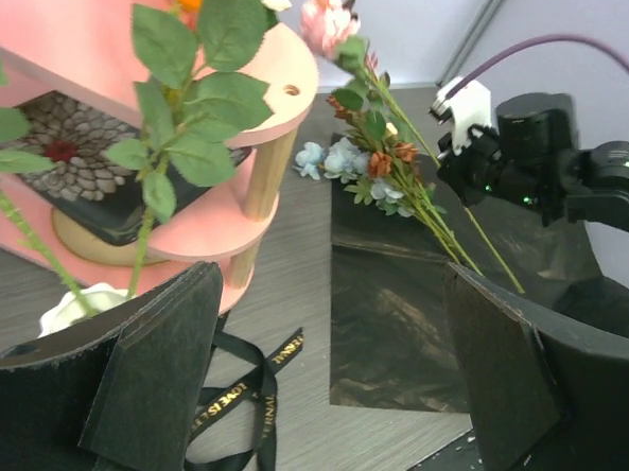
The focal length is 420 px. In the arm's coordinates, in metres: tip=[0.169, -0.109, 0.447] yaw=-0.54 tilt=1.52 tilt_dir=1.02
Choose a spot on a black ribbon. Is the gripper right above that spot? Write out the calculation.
Black ribbon: at (258, 386)
Where the gripper would land: (222, 446)
Error right in the image ≈ 0.032 m
Error up in the image ≈ 0.067 m
Image right, in the arm's axes = (cos(yaw), sin(yaw)) = (cos(-0.54), sin(-0.54)) = (0.858, -0.514)
Image up, in the arm's axes = (-sin(yaw), cos(yaw)) = (0.514, 0.858)
Move = error right × image right + error up × image up = 0.032 × (0.858, -0.514) + 0.067 × (0.514, 0.858) = (0.062, 0.041) m
New position = tip + move = (0.169, -0.109) + (0.062, 0.041) = (0.231, -0.068) m
Distance to move = √(0.062² + 0.041²) = 0.074 m
Lined up (within 0.02 m)? 0.074 ≥ 0.02, so no
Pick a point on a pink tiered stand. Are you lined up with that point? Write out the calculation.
Pink tiered stand: at (65, 10)
Where the gripper would land: (222, 446)
Error right in the image ≈ -0.178 m
Error up in the image ≈ 0.223 m
Image right, in the arm's axes = (cos(yaw), sin(yaw)) = (cos(-0.54), sin(-0.54)) = (0.858, -0.514)
Image up, in the arm's axes = (-sin(yaw), cos(yaw)) = (0.514, 0.858)
Move = error right × image right + error up × image up = -0.178 × (0.858, -0.514) + 0.223 × (0.514, 0.858) = (-0.038, 0.283) m
New position = tip + move = (0.169, -0.109) + (-0.038, 0.283) = (0.131, 0.174) m
Distance to move = √((-0.038)² + 0.283²) = 0.286 m
Lined up (within 0.02 m)? 0.286 ≥ 0.02, so no
